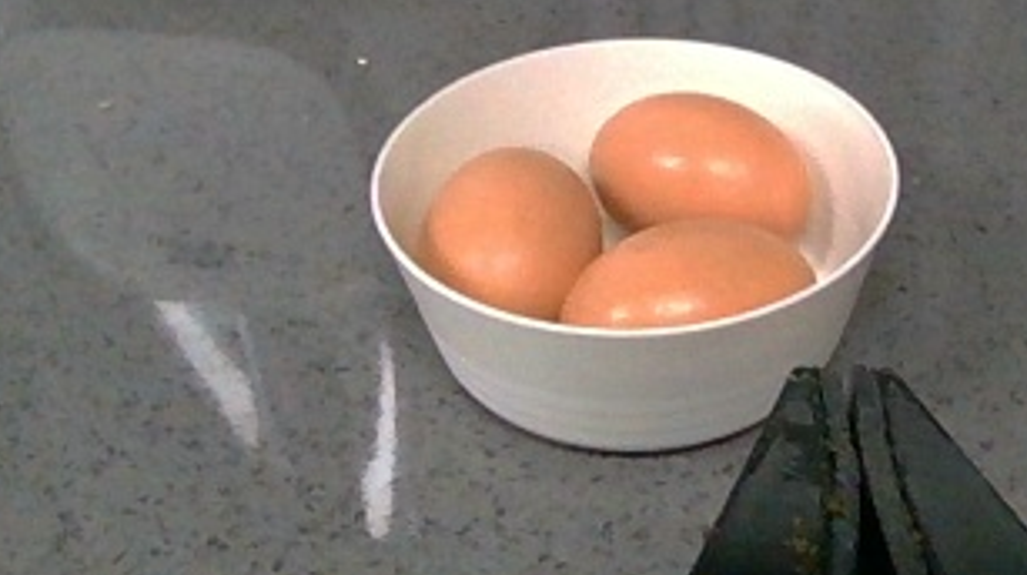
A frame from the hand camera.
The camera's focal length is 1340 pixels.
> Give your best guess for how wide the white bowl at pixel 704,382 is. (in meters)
0.109 meters
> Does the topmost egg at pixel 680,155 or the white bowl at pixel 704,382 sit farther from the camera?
The topmost egg
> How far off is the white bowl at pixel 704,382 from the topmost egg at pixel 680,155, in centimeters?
7.3 centimeters
